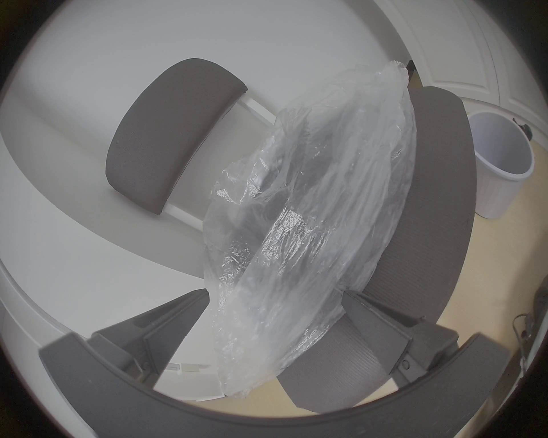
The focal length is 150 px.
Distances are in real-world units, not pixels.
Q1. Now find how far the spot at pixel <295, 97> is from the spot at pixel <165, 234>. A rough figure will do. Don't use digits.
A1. Five hundred sixty-eight millimetres

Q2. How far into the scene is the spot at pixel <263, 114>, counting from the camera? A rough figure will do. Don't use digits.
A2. Three hundred thirty-nine millimetres

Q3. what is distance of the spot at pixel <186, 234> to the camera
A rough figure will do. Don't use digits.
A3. Three hundred twenty-four millimetres

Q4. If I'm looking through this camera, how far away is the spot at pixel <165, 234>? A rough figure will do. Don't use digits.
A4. Two hundred seventy-four millimetres

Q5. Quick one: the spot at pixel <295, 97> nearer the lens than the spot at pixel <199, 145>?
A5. No

